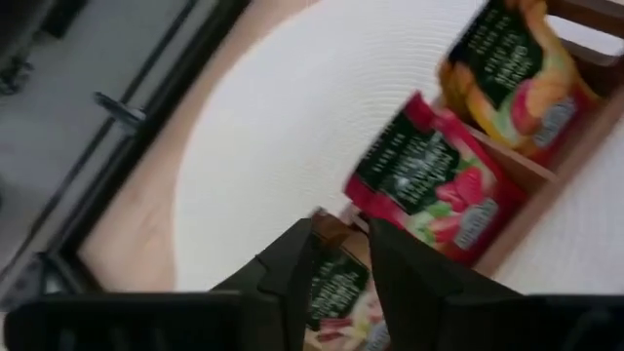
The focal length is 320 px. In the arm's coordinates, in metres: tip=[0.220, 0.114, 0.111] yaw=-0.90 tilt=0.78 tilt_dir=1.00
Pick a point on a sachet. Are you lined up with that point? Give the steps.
Sachet: pixel (335, 292)
Where the gripper would land if lowered straight down: (381, 267)
Gap right in the picture ≈ -0.016 m
Gap up in the picture ≈ -0.017 m
Picture right, in the arm's axes = (cos(yaw), sin(yaw)) = (cos(-0.90), sin(-0.90)) = (0.622, -0.783)
Picture up, in the arm's axes = (-sin(yaw), cos(yaw)) = (0.783, 0.622)
Move = gap right · picture right + gap up · picture up = -0.016 · (0.622, -0.783) + (-0.017) · (0.783, 0.622) = (-0.023, 0.002) m
Goal = tip + move = (0.220, 0.114) + (-0.023, 0.002) = (0.197, 0.116) m
Distance to move = √((-0.023)² + 0.002²) = 0.023 m
Lined up (within 0.02 m)? 0.023 ≥ 0.02, so no
